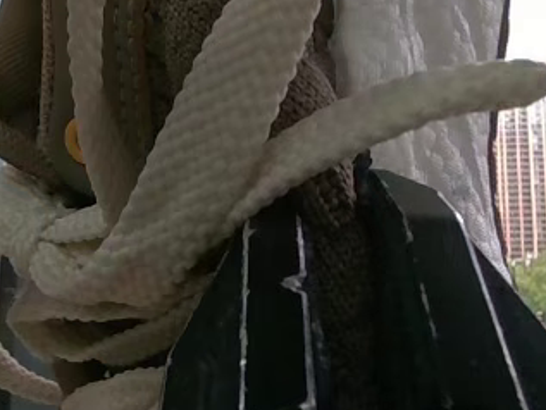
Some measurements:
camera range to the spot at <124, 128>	91 millimetres.
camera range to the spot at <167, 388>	67 millimetres.
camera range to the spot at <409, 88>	77 millimetres.
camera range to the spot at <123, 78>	90 millimetres.
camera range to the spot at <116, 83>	90 millimetres.
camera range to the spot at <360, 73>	93 millimetres.
